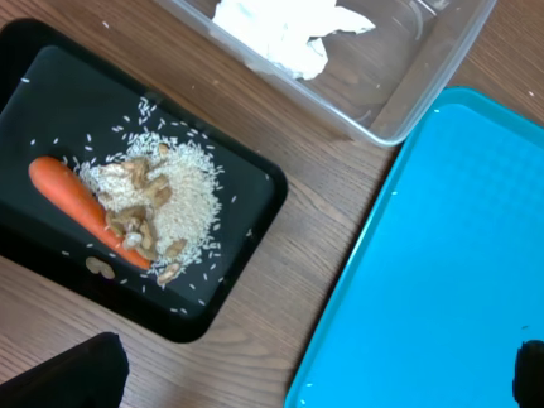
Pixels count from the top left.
Query: Guess how far the teal tray at (x=485, y=260) is from the lens. Round it. Say it as you would aloud.
Result: seventeen inches
Query: How far from the camera would you say the spot at pixel (x=467, y=293) is? Round it. Say it as you would aloud.
Result: seventeen inches
Query: Looking at this photo, what's the depth of the spot at pixel (x=393, y=392)? Round it. Say it as you would aloud.
Result: seventeen inches
